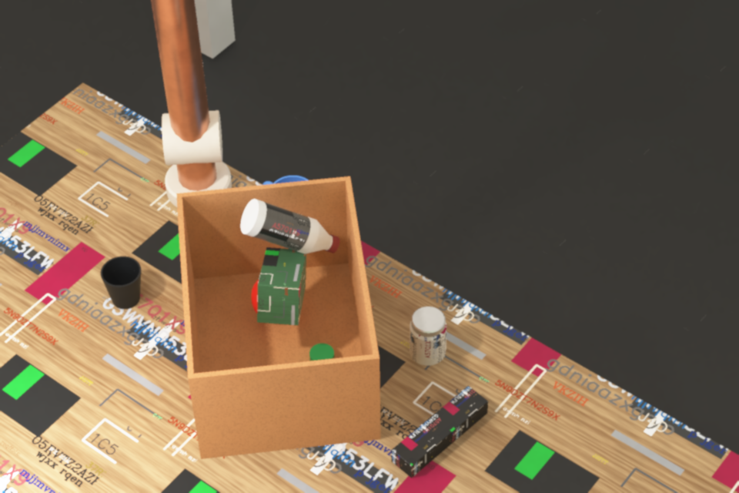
1. The bottle @ 286,228 — depth (m)? Leave out the unit.
2.7
2. From this vantage point, how far off is the spot at 310,406 (m)? Leave out the unit.
2.6
3. Next: the box @ 281,286 or the spot at 344,121, which is closer to the camera?
box @ 281,286
4. Which is more close to camera, the spot at 737,263 or the spot at 291,329?
spot at 291,329
5. Please compute the straight-line distance between the jar @ 427,336 and the box @ 281,286. Answer in m. Leave out the unit.
0.3
6. From the camera, how far is the cup @ 122,281 (m)? Leave out the unit.
3.0
